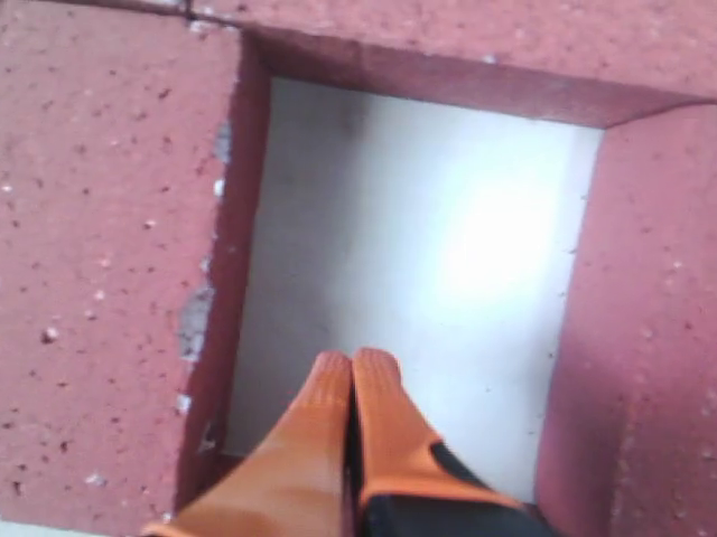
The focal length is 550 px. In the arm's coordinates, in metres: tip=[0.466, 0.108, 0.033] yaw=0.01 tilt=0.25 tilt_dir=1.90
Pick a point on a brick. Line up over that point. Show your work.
Brick: at (629, 461)
Spot straight below the gripper: (365, 325)
Offset right in the picture ≈ 0.061 m
Offset up in the picture ≈ -0.015 m
Picture right, in the arm's axes = (cos(yaw), sin(yaw)) = (cos(0.01), sin(0.01)) = (1.000, 0.010)
Picture up, in the arm's axes = (-sin(yaw), cos(yaw)) = (-0.010, 1.000)
Move = offset right · picture right + offset up · picture up = 0.061 · (1.000, 0.010) + (-0.015) · (-0.010, 1.000) = (0.061, -0.014) m
Target = tip + move = (0.466, 0.108) + (0.061, -0.014) = (0.527, 0.094) m
Length of the move = √(0.061² + (-0.014)²) = 0.063 m
Lined up already (within 0.02 m)? 0.063 ≥ 0.02, so no
